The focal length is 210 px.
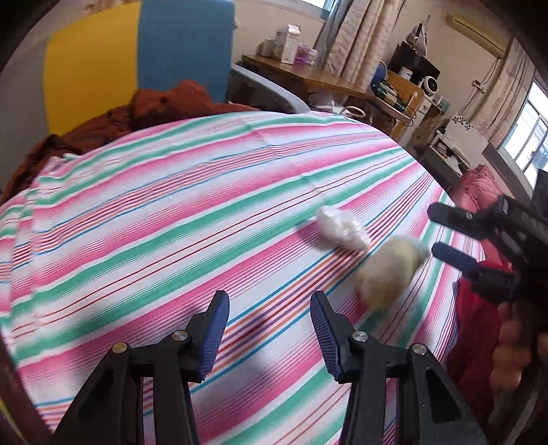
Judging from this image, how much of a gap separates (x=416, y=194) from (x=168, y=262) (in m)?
0.445

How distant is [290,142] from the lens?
0.322m

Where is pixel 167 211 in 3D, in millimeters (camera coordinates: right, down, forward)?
(-104, -29, 199)

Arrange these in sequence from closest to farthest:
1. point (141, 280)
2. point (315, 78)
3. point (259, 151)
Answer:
point (141, 280), point (259, 151), point (315, 78)

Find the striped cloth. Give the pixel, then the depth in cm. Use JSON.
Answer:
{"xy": [171, 223], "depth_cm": 19.2}

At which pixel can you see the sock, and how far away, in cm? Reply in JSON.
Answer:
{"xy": [389, 272], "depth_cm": 16.6}

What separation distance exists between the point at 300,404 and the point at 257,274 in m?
0.120

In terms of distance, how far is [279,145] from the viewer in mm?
308

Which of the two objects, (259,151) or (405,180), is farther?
(405,180)

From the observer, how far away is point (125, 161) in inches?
8.76

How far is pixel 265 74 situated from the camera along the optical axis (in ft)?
2.474

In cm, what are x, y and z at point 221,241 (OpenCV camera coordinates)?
(-4.5, 0.2, 19.6)

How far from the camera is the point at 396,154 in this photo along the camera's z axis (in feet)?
1.440

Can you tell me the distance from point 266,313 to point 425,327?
0.632 ft

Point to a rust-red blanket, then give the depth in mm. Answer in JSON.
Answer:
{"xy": [136, 113], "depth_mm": 377}

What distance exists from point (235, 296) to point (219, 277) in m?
0.022

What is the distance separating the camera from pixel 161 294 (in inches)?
6.04

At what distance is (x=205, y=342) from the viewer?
0.076 metres

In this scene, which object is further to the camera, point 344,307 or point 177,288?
point 344,307

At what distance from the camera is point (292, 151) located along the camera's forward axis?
30.9 centimetres
